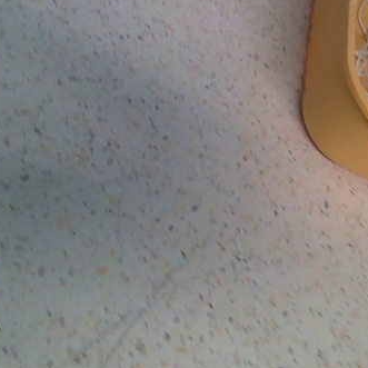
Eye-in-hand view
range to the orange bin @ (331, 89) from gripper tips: 20 centimetres
